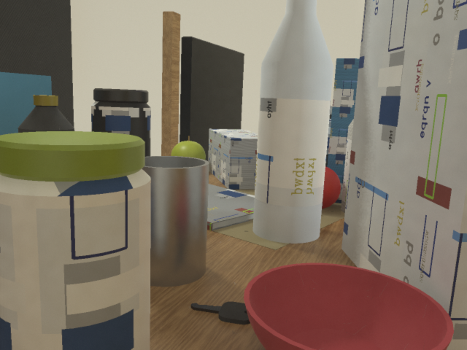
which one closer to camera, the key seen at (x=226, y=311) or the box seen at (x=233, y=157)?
key
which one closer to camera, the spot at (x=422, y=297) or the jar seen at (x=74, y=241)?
jar seen at (x=74, y=241)
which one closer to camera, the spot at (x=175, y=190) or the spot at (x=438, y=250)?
spot at (x=438, y=250)
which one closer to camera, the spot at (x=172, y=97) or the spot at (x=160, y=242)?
spot at (x=160, y=242)
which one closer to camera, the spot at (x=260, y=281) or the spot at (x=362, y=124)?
spot at (x=260, y=281)
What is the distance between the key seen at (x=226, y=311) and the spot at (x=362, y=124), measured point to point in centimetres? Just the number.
20.9
